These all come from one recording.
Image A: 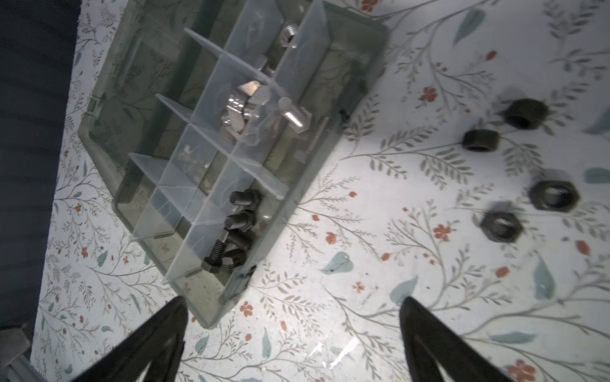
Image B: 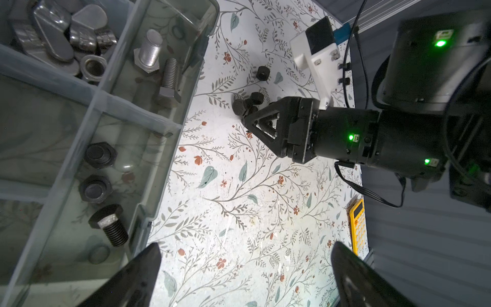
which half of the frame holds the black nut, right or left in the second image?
Left
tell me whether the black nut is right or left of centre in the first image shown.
Right
